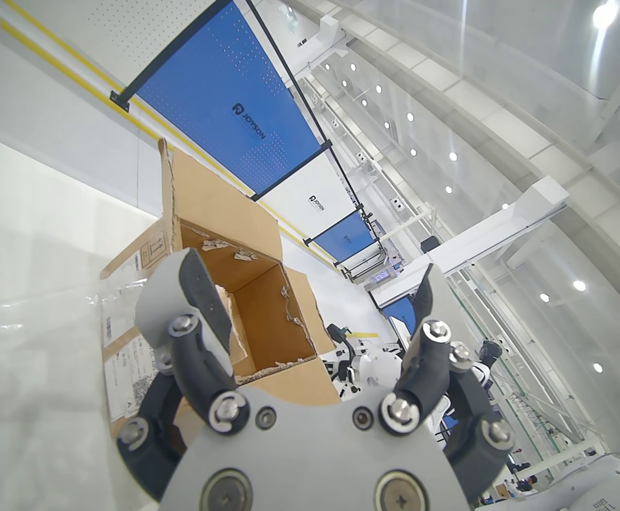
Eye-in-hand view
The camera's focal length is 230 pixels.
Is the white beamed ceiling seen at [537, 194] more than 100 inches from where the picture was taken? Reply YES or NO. YES
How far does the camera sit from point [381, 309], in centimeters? 711.0 centimeters
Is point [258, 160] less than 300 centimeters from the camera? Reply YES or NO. YES
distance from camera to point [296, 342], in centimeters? 49.5 centimeters
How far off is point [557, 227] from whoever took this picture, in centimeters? 620.7 centimeters
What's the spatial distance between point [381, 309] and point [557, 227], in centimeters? 561.1 centimeters
